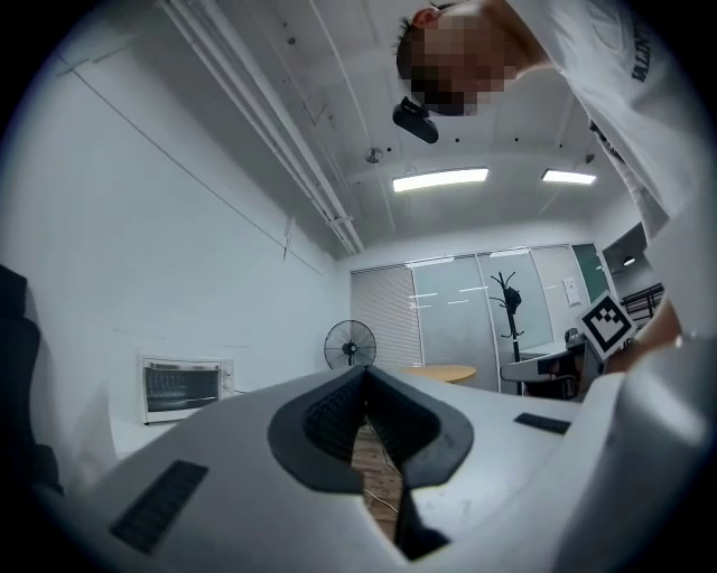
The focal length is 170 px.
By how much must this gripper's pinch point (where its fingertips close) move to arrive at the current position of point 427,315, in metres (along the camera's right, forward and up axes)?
(0.970, 2.326, -0.410)

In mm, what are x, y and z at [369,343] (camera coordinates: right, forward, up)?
(96, 2350, -844)

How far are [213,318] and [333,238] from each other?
8.260 ft

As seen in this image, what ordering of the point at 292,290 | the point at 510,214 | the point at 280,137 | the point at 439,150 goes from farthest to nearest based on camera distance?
1. the point at 510,214
2. the point at 439,150
3. the point at 292,290
4. the point at 280,137

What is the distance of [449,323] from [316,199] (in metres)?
2.473

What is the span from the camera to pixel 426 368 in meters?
1.892

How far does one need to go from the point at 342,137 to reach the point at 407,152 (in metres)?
1.012

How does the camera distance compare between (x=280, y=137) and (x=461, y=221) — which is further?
(x=461, y=221)

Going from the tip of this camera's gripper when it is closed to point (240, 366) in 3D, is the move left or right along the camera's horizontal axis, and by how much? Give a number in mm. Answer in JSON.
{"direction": "left", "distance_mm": 951}

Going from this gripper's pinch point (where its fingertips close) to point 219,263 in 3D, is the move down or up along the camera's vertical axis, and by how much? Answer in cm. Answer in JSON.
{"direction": "up", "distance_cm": 20.8}

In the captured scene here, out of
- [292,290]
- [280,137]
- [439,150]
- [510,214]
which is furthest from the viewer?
[510,214]

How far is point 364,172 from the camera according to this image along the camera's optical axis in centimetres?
234.8

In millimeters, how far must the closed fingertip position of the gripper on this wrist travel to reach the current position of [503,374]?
228

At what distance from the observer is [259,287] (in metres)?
1.395

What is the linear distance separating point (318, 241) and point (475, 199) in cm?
309.5

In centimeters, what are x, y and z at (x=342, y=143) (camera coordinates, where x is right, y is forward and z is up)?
(-29.9, 207.6, 209.0)

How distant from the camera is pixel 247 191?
1.308 meters

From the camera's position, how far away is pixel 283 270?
5.748 feet

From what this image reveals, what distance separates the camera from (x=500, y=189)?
2.444 meters

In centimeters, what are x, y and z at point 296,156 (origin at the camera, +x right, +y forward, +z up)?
(-63.9, 134.7, 124.6)

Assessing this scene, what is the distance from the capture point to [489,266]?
236.3 centimetres

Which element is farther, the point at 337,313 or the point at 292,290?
the point at 337,313

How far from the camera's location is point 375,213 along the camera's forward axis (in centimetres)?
323.6

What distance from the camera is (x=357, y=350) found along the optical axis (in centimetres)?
230.0

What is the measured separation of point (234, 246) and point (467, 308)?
2924 millimetres

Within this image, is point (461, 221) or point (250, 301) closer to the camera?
point (250, 301)

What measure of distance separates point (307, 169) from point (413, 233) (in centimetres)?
206.5
